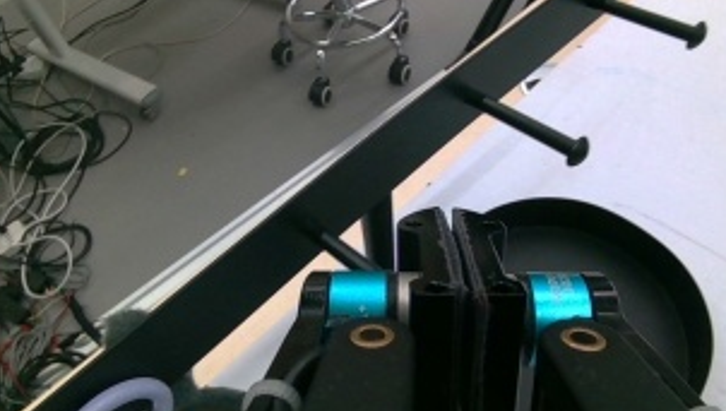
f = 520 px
> Not the pixel distance, the real one: how far is the surface at (135,277) from the surface at (260,34)? Roughly is fine. Don't use digits.
eighty-four centimetres
> The surface at (287,150) is how far from the camera? Roughly is fine. Don't use digits.
one hundred thirty-two centimetres
> Which is at a greater distance from the camera, the surface at (260,34) or the surface at (539,181)?
the surface at (260,34)
> please estimate depth for the surface at (150,102)
Roughly is fine. Don't use digits.
one hundred forty centimetres
> Which of the surface at (705,92) or the surface at (135,277) is the shorter distance from the camera?
the surface at (705,92)
> Tell me how far into the scene the surface at (323,102) sits, measured from the camera. Roughly is fine. Don't use digits.
one hundred thirty-nine centimetres
> For the log: distance between the surface at (539,181) and the surface at (287,150)? Roughly is fine. Don't use digits.
one hundred one centimetres
